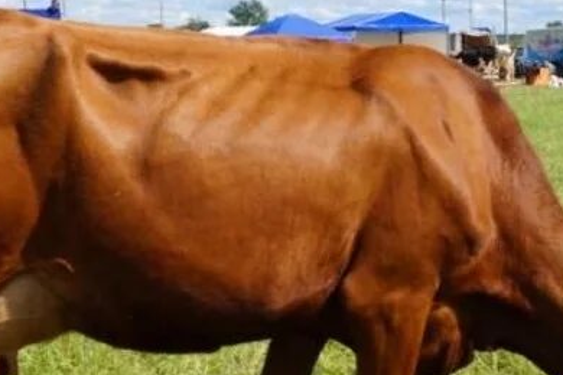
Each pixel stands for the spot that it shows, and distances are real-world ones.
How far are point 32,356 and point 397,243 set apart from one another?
330 cm

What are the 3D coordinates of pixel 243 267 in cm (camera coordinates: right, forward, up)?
(-13, 485, -28)

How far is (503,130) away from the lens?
527cm

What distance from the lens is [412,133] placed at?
4.99 m

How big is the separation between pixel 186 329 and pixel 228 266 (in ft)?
1.02

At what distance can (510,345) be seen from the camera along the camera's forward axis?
5464mm

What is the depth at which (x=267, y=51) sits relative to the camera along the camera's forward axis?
5.17 meters

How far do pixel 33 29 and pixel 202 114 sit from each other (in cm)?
66

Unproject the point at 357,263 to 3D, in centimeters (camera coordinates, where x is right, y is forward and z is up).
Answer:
(27, 498, -27)

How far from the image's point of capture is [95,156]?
4.69 metres

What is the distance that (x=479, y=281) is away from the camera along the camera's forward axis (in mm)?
5235

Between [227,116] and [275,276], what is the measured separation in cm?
59

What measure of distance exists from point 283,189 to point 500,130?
0.94m

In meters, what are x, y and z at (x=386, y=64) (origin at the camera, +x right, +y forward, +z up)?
(0.39, 5.21, 0.46)

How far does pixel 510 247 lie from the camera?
5.26 m

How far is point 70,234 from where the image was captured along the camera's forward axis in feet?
15.6

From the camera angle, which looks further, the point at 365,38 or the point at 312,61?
the point at 365,38

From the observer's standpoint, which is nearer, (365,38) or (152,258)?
(152,258)

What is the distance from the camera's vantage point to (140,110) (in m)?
4.81

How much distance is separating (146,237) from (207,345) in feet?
1.81
